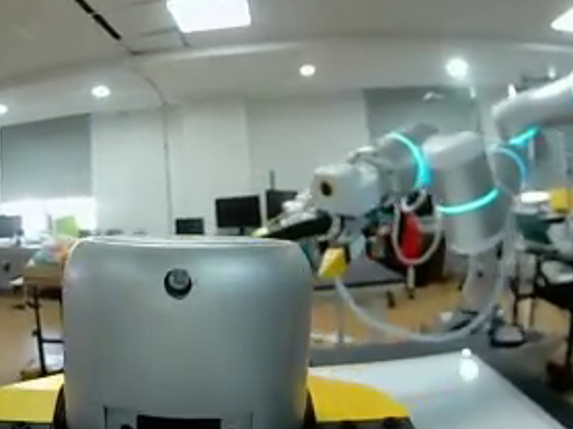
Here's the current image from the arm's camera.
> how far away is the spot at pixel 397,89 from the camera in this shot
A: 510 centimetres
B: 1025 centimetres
A: 510 centimetres
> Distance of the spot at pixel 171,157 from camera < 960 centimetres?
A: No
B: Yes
B: Yes
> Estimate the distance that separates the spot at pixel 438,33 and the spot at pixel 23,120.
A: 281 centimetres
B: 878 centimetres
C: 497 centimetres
C: 497 centimetres
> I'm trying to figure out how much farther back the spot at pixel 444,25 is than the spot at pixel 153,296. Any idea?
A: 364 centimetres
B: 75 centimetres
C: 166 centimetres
A: 364 centimetres
